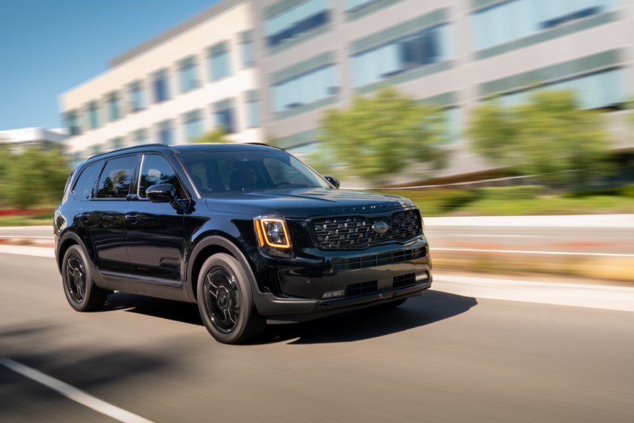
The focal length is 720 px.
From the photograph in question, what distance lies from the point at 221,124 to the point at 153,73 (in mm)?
11494

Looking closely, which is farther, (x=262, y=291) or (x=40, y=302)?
(x=40, y=302)

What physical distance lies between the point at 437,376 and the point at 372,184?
23.4 meters

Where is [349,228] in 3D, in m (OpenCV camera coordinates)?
(0.26, 0.14, 5.81)

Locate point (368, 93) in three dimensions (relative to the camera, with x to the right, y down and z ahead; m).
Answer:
(2.61, -5.93, 36.41)

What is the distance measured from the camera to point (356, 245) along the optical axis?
19.1ft

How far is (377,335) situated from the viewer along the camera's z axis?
6090 millimetres

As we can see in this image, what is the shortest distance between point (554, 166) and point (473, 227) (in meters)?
6.63

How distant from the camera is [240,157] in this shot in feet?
23.4

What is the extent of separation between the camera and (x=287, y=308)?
5.66m

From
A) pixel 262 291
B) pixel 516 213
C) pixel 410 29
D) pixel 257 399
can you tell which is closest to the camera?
pixel 257 399

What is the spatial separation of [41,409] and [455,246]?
21.3ft

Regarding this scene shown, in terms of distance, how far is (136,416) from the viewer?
4387 mm

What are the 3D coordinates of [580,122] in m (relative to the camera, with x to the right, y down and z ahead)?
(8.71, -2.95, 23.84)

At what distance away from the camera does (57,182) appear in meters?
50.5

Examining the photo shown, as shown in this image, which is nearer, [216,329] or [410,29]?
[216,329]

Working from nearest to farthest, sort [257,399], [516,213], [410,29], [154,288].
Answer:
[257,399]
[154,288]
[516,213]
[410,29]

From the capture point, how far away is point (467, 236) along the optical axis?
15.3 meters

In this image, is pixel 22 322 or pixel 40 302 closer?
pixel 22 322

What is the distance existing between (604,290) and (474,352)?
2.44 m

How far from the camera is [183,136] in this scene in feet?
170

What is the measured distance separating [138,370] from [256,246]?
4.27ft

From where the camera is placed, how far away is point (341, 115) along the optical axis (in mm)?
28375
